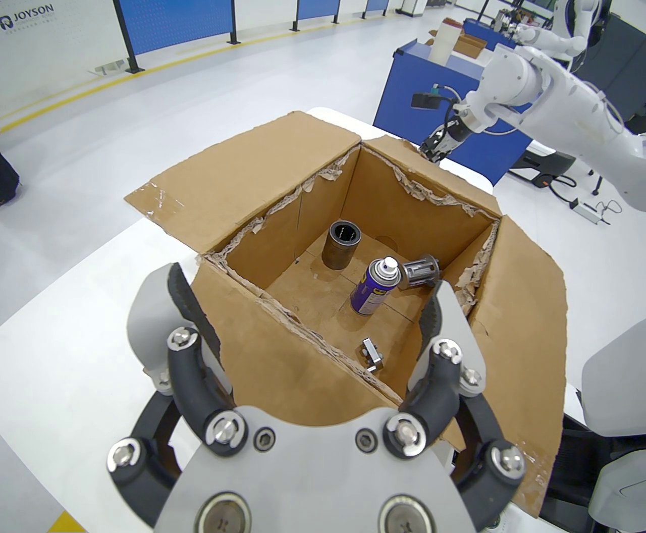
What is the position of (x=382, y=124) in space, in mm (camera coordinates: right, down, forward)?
(320, -684, 1101)

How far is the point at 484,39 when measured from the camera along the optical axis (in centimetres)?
192.1

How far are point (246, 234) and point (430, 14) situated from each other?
32.493 ft

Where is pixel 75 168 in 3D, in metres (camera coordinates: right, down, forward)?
(-1.468, -0.637, 1.385)

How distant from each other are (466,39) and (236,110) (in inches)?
79.03

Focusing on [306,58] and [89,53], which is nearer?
[89,53]

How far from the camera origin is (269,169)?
11.21 inches

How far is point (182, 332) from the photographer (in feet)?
0.275

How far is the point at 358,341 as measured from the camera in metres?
0.353

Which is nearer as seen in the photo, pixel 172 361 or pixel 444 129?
pixel 172 361

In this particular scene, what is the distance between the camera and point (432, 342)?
9.0 cm

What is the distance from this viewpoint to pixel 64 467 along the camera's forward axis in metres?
0.224

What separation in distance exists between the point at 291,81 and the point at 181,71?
112.6 cm

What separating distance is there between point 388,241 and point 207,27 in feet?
12.075

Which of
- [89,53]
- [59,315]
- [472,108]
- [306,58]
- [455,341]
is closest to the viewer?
[455,341]

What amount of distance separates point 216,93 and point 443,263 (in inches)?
104.09

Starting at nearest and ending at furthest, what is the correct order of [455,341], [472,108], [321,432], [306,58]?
[321,432] < [455,341] < [472,108] < [306,58]

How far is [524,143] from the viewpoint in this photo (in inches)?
34.73

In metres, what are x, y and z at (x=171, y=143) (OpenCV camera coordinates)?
(-0.997, -0.899, 1.638)

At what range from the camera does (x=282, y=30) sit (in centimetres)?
351.9

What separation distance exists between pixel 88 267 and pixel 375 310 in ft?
1.494

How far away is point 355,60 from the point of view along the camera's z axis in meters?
3.228

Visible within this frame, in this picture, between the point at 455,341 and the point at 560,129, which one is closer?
the point at 455,341
